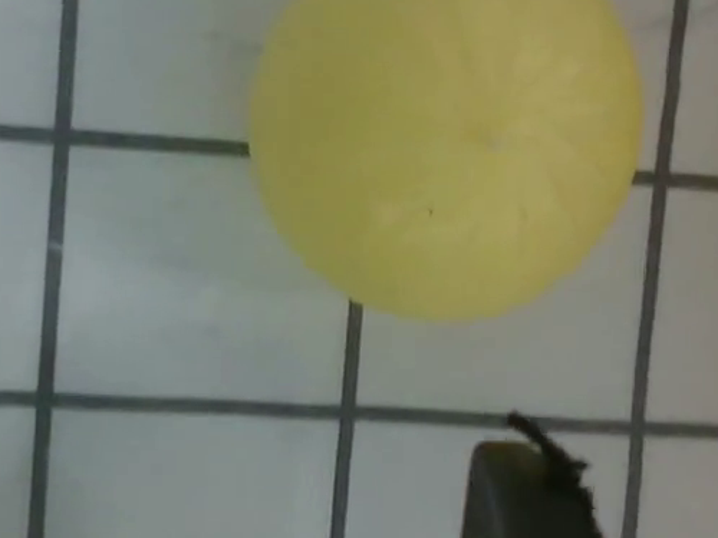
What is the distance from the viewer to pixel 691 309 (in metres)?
0.218

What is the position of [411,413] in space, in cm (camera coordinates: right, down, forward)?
(0.8, 2.3, 20.8)

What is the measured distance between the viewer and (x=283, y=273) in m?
0.200

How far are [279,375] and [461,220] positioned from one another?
0.044m

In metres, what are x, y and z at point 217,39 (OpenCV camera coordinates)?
(-0.021, -0.034, 0.192)

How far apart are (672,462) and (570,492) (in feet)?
0.384

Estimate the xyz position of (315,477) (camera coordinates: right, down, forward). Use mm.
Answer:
(-7, 32, 205)

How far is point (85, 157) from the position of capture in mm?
188

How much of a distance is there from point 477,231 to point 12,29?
7.3 centimetres

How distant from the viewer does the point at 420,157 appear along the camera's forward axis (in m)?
0.171

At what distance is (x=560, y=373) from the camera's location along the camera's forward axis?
0.700ft

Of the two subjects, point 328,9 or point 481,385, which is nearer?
point 328,9

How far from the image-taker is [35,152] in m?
0.186

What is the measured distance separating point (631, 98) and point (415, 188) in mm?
33

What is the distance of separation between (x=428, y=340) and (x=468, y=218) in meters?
0.038

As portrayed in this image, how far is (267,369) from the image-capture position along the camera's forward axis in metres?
0.200

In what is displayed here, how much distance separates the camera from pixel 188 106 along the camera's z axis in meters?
0.192

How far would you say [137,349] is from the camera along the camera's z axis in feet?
0.637

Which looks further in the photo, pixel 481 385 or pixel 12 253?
pixel 481 385

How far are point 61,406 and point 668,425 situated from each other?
97 millimetres
